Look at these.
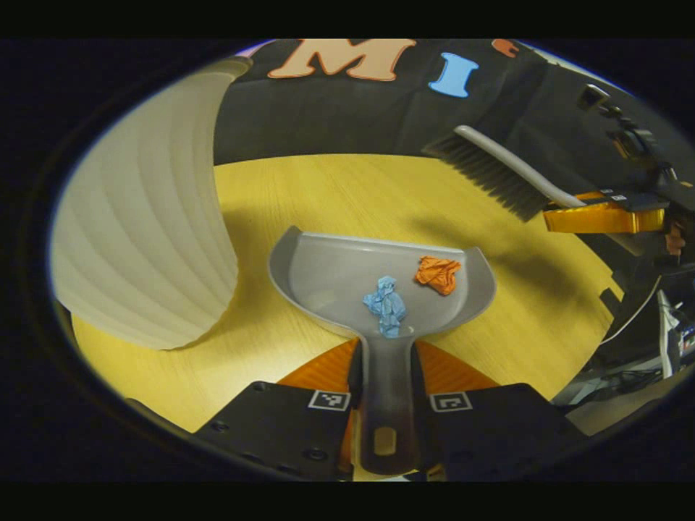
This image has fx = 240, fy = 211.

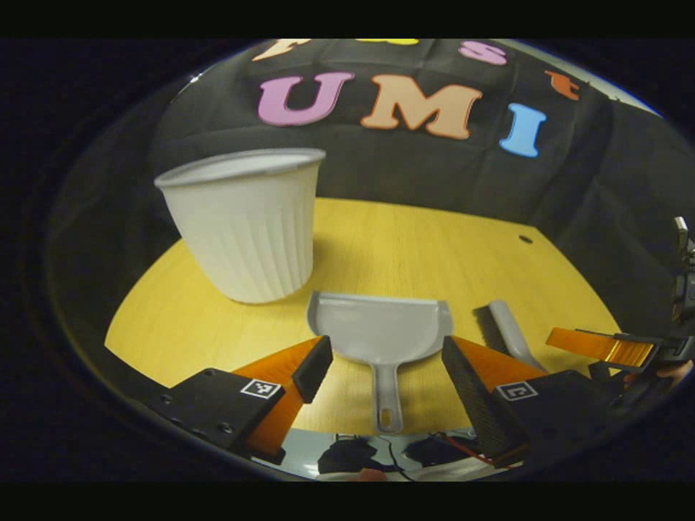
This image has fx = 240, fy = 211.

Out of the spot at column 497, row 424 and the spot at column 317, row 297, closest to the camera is the spot at column 497, row 424.
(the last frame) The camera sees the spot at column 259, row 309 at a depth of 30.4 centimetres.
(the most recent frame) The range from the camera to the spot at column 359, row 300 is 31.5 centimetres.
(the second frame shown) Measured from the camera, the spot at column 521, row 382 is 6.0 centimetres away.
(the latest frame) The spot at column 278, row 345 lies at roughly 25.7 centimetres from the camera.
